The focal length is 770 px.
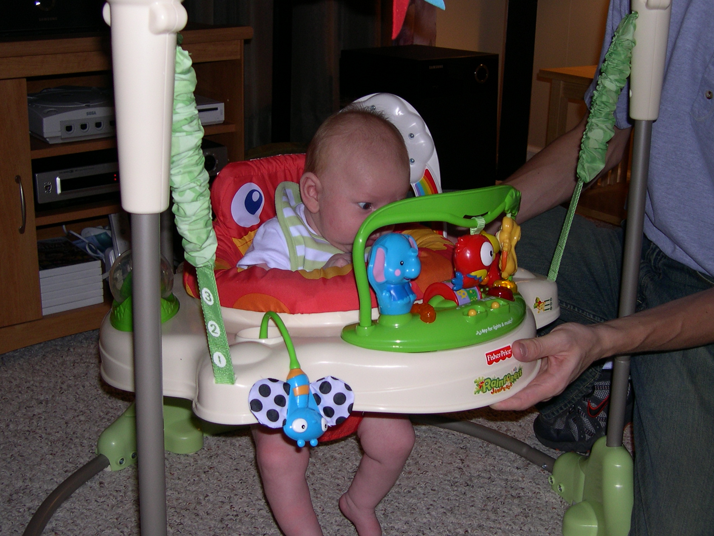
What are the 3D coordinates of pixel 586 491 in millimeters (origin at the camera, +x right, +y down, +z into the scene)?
(369, 358, 1250)

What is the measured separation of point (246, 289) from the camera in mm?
932

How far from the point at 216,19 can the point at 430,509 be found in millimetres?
1714

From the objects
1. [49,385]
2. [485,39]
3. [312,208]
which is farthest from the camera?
[485,39]

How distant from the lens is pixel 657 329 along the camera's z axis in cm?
96

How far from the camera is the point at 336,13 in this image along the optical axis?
259 cm

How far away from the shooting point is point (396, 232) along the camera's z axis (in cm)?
89

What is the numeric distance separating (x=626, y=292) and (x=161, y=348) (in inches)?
26.0

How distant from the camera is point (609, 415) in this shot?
45.8 inches

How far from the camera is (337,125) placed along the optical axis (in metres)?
1.05

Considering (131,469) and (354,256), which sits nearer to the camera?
(354,256)

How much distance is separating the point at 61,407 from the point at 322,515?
62 centimetres

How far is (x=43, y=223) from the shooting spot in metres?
1.70

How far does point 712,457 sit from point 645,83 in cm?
50

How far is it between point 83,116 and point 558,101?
61.3 inches

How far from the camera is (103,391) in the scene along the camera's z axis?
1601 mm

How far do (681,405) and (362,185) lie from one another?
21.2 inches

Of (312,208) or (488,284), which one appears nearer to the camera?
(488,284)

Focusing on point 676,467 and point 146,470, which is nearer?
point 146,470

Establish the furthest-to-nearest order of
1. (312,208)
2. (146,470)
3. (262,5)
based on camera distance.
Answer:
(262,5)
(312,208)
(146,470)

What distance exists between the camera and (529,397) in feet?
2.92

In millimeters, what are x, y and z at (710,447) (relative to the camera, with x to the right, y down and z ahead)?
(474, 240, 1037)

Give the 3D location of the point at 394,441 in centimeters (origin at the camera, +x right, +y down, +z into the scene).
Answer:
(5, 24, 107)
